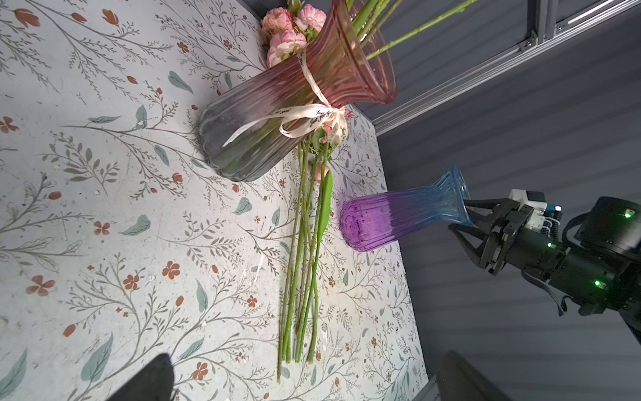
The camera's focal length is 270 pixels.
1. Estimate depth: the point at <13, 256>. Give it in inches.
The depth is 6.8 in.
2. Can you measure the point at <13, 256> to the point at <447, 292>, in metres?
They're about 0.831 m apart.
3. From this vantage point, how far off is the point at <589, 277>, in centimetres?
Close to 34.7 cm.
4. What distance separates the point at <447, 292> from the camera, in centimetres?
Around 75.2 cm.
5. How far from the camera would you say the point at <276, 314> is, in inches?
It's roughly 13.6 in from the lens.
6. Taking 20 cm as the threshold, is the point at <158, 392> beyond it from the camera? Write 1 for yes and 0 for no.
0
